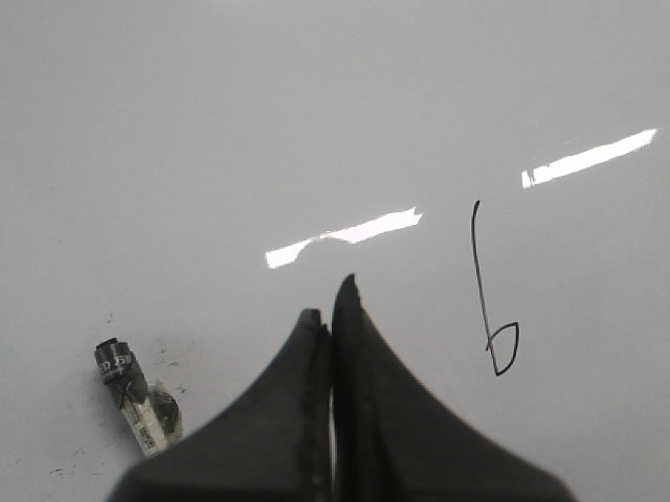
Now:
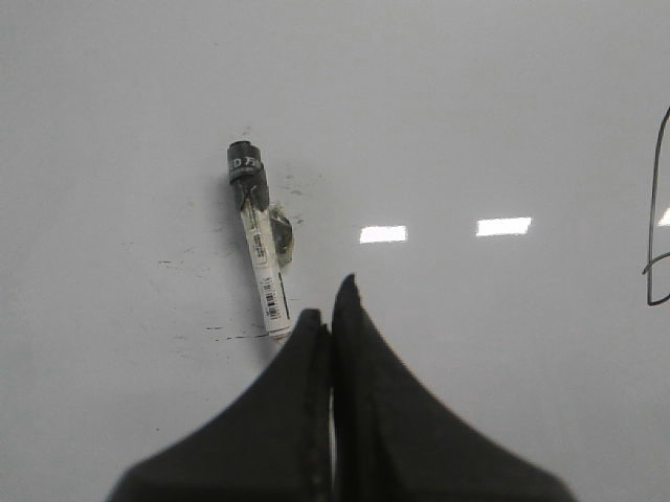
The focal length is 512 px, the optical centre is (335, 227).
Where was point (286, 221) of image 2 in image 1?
[169, 397]
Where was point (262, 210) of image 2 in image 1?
[142, 402]
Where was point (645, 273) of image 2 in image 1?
[488, 349]
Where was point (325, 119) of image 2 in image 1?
[185, 286]
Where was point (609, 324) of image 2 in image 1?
[470, 403]
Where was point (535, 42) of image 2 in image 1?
[356, 173]
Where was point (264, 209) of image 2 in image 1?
[144, 400]
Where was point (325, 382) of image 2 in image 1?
on the gripper
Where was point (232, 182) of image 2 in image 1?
[106, 383]
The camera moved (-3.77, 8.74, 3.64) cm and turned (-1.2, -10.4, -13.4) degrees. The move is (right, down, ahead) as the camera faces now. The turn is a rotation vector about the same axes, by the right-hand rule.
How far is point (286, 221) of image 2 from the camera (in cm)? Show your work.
Match in image 1: (169, 397)
Lens distortion: small
With the camera's turn undone = (169, 397) rotated by (1.2, 10.4, 13.4) degrees = (236, 347)
Disparity in y = 347 - 221 = 126 px
Pixels from centre = 347 - 227 = 120 px
Depth = (focal length × move down - pixels from centre × move ahead) / disparity = (512 × 8.74 - 120 × 3.64) / 126 = (4474.88 - 436.8) / 126 = 4038.08 / 126 = 32.0 cm
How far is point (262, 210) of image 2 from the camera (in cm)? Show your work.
Match in image 1: (142, 402)
Lens distortion: small
With the camera's turn undone = (142, 402) rotated by (1.2, 10.4, 13.4) degrees = (211, 345)
Disparity in y = 345 - 210 = 135 px
Pixels from centre = 345 - 227 = 118 px
Depth = (focal length × move down - pixels from centre × move ahead) / disparity = (512 × 8.74 - 118 × 3.64) / 135 = (4474.88 - 429.52) / 135 = 4045.36 / 135 = 30.0 cm
